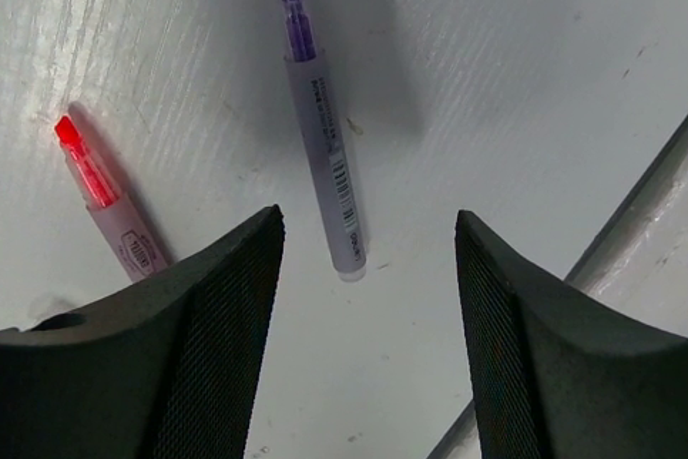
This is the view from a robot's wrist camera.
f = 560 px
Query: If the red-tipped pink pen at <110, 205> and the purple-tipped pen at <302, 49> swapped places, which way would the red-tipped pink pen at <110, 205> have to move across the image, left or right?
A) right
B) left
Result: A
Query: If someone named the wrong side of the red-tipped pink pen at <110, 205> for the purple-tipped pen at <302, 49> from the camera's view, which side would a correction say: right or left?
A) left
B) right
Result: B
